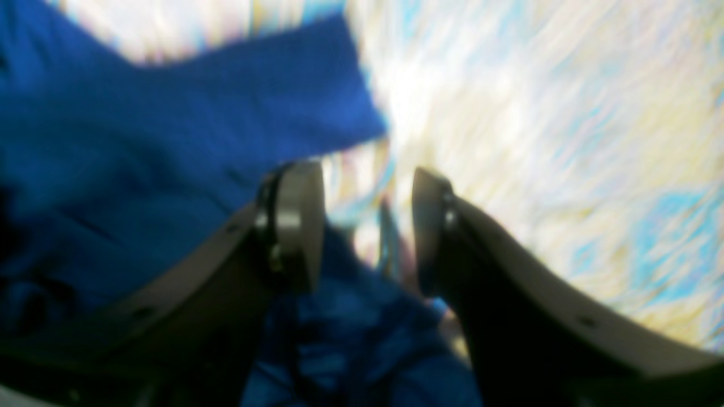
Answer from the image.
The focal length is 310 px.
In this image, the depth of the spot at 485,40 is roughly 20 cm.
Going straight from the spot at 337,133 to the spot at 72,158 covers 14 cm.
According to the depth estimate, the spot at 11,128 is 15 cm from the camera.
